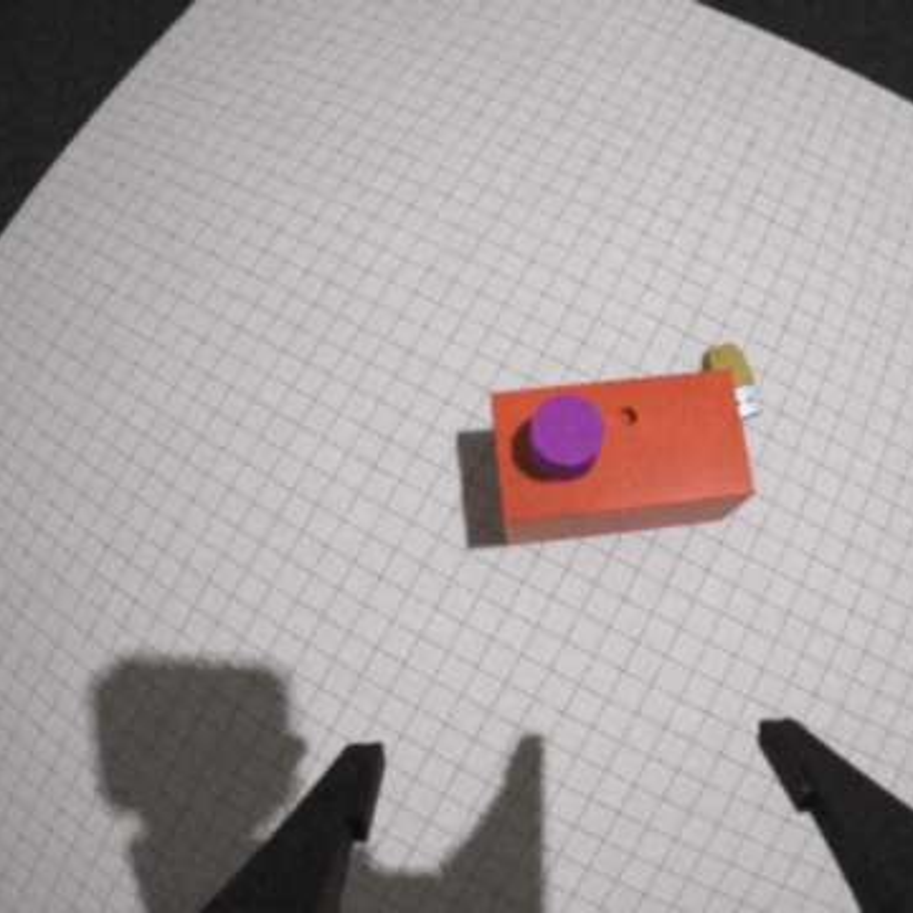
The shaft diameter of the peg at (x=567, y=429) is 0.022 metres.
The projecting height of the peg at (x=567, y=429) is 0.021 metres.
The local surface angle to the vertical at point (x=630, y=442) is 90 degrees.
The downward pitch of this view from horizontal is 74 degrees.
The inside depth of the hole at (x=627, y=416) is 0.005 metres.
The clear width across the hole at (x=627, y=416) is 0.006 metres.
